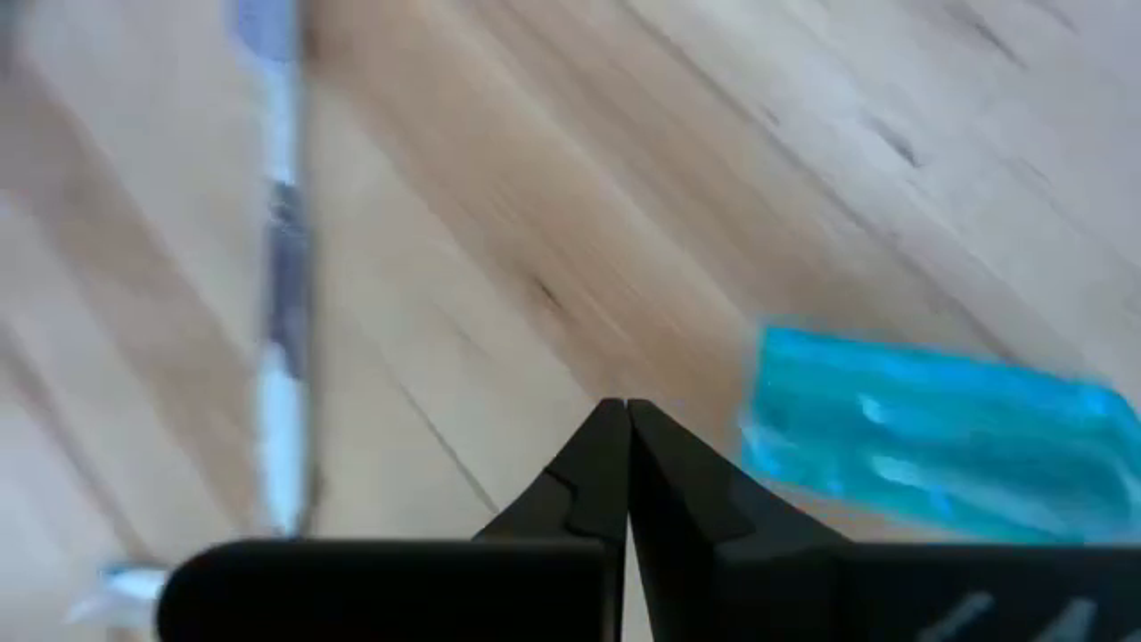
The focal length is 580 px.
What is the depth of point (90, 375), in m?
0.228
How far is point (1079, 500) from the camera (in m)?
0.114
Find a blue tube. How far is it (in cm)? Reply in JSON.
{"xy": [927, 437], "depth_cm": 12.3}
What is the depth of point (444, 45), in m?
0.166
